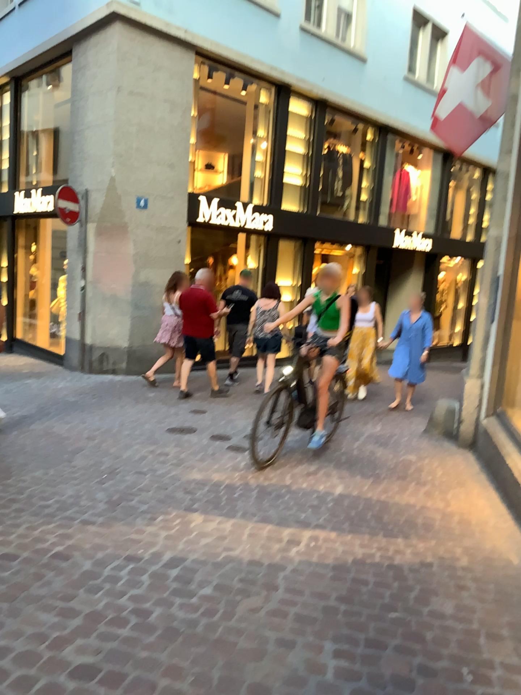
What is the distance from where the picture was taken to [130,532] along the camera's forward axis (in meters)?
3.21

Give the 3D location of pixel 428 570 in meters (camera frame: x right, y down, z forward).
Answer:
(0.89, 1.21, 3.04)

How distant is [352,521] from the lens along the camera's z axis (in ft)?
12.1

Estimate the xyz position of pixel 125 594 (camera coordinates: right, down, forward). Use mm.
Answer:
(-591, 1118, 2535)

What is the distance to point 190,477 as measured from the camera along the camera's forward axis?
4.27m

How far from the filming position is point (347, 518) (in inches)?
146

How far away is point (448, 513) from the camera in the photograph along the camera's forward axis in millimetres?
3963

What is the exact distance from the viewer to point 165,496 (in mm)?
3824

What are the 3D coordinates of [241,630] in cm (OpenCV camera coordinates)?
(-7, 117, 234)

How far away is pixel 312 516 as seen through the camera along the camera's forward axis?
371 centimetres

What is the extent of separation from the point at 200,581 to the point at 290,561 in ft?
1.72

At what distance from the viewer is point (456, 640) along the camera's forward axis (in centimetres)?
238

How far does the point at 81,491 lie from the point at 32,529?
2.08 ft

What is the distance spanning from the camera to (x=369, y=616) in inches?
99.3

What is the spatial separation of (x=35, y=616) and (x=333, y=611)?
125cm
